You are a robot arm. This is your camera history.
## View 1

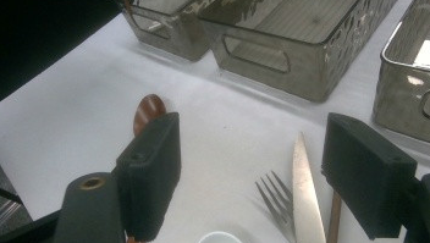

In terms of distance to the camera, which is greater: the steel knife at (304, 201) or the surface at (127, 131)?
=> The surface at (127, 131) is further away.
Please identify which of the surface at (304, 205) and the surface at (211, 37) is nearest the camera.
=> The surface at (304, 205), I think.
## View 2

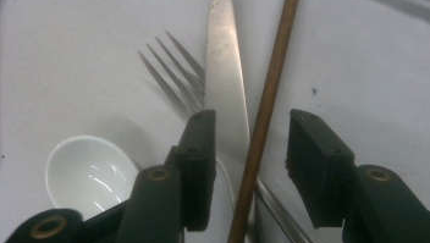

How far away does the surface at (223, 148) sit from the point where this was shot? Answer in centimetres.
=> It's roughly 12.3 centimetres from the lens.
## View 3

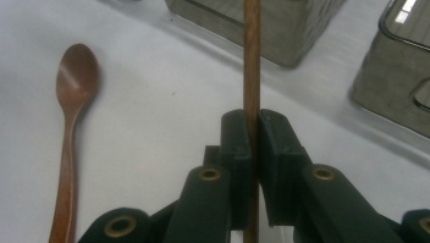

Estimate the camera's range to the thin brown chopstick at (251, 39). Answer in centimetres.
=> Its depth is about 8.7 centimetres.
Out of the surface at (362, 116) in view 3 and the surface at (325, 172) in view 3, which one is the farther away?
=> That's the surface at (362, 116) in view 3.
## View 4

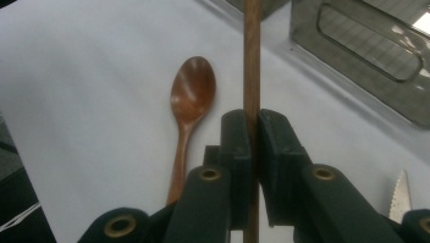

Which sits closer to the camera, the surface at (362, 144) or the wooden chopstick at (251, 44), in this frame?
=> the wooden chopstick at (251, 44)
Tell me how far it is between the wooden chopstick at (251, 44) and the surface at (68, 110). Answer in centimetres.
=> Approximately 24.0 centimetres.
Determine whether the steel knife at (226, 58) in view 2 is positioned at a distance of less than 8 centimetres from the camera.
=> no
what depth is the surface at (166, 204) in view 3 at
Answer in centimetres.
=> 19.5 centimetres from the camera.
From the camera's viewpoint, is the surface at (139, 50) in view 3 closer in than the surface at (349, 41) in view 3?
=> no
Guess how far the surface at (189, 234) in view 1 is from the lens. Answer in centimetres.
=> 22.9 centimetres, roughly.
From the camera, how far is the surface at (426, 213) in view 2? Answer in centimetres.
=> 5.1 centimetres or so.
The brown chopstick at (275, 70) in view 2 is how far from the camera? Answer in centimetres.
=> I'd say 13.1 centimetres.
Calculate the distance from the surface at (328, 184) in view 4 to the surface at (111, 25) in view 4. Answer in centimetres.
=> That's roughly 32.4 centimetres.
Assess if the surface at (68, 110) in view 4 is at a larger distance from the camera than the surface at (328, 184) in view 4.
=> yes
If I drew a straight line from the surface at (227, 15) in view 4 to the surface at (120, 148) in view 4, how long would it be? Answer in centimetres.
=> roughly 18.2 centimetres
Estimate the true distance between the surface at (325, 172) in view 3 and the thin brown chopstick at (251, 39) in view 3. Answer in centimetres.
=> Just about 4.8 centimetres.
